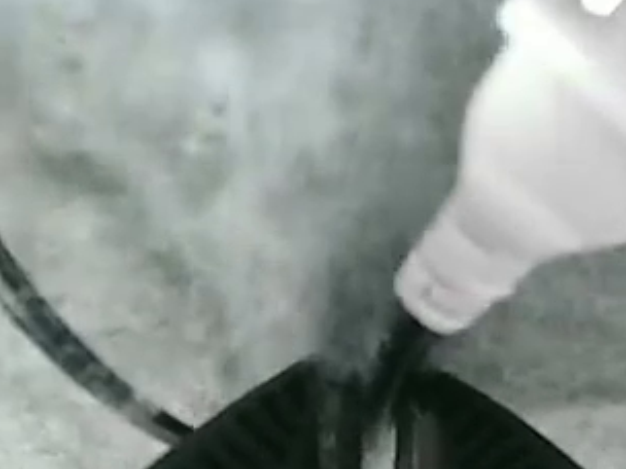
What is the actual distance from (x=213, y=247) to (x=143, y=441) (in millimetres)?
45

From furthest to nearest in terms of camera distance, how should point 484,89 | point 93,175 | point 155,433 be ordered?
point 155,433 → point 93,175 → point 484,89

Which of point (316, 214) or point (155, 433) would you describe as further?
point (155, 433)

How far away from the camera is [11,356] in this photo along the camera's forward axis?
139 mm

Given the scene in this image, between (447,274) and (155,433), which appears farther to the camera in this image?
(155,433)

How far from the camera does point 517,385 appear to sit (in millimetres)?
124

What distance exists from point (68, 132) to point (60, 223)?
0.01 metres

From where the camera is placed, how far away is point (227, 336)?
5.06 inches

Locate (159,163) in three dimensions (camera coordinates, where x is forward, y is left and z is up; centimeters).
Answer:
(11.0, 1.7, 0.8)

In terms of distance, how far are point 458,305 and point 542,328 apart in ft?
0.04

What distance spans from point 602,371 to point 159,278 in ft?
0.19

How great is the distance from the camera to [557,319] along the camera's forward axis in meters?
0.11

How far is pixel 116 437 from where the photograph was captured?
5.84 inches

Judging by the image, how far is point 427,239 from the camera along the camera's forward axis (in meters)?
0.11

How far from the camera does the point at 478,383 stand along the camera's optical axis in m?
0.12

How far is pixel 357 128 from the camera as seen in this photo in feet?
0.33

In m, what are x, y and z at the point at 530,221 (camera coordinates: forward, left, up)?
(0.096, -0.023, 0.001)

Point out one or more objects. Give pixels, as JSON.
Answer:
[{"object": "white plug", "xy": [612, 138]}, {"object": "black cord", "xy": [390, 338]}]
